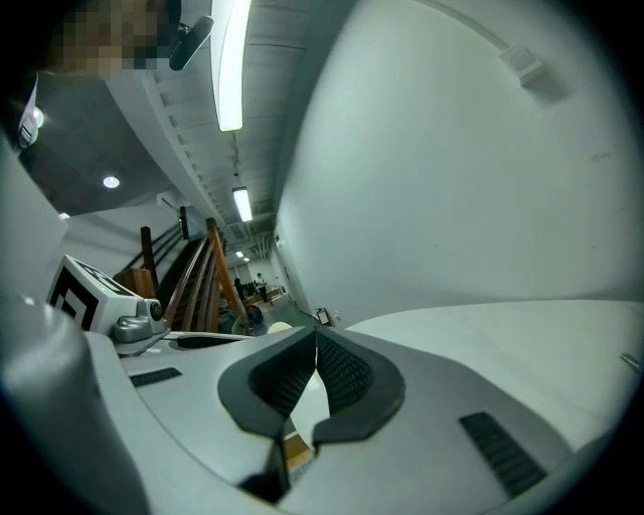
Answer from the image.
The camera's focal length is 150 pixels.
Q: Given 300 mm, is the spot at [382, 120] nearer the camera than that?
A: No.
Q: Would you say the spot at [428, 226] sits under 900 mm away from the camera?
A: Yes.
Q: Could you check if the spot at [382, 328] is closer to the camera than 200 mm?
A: No.
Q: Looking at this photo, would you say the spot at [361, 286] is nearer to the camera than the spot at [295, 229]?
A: Yes.
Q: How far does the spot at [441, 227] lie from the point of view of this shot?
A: About 440 mm.
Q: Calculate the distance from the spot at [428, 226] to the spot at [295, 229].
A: About 1740 mm.
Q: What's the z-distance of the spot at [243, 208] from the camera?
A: About 2290 mm.
